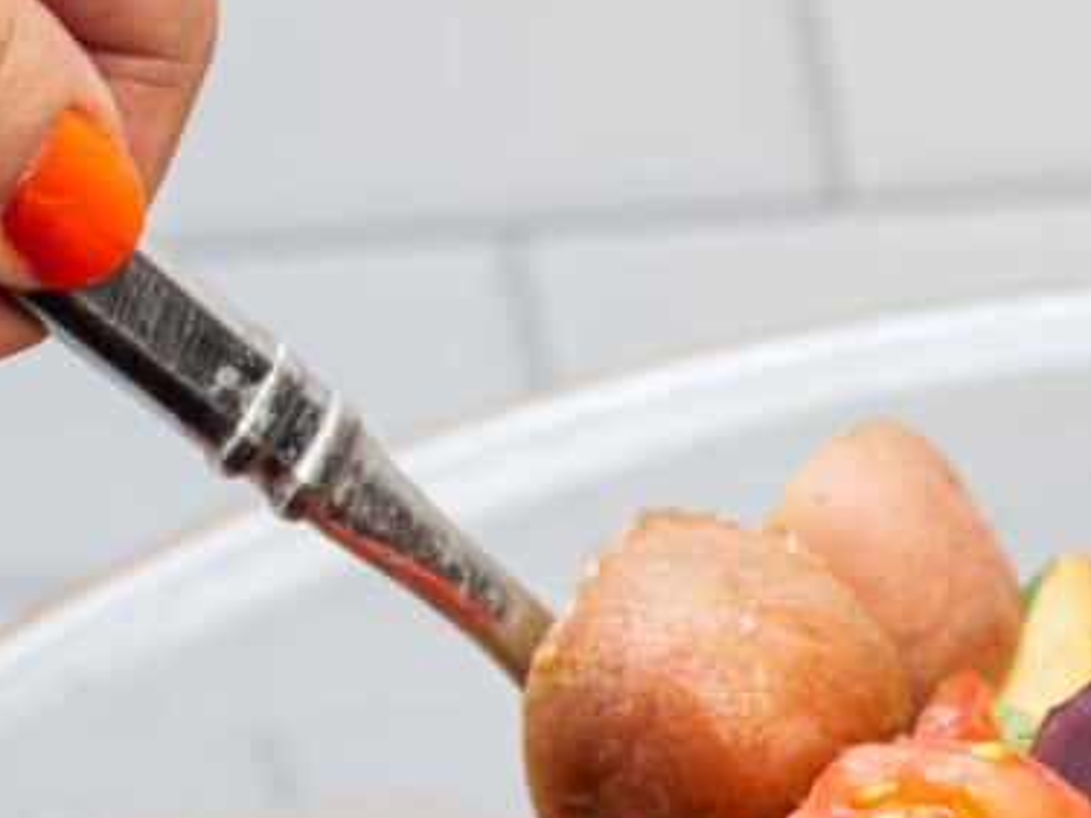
Am I right that the spot at (112, 813) is closer to the camera than the metal spoon, or not? True or false?
False.
In three-dimensional space, how far apart are the metal spoon @ (292, 441) and the spot at (295, 726)? Roughly is fine.
The distance is about 13cm.
The red-skinned potato @ (699, 697) — depth? Roughly is fine.
Around 61cm.
Find out if the spot at (141, 761) is farther than 93cm from the camera
True or false?
False.
Camera-to-spot at (295, 726) range? Roughly is fine.
Roughly 73cm.
How far is the spot at (272, 595) to the spot at (112, 813)? Roughly is fine.
About 4cm, straight-line.
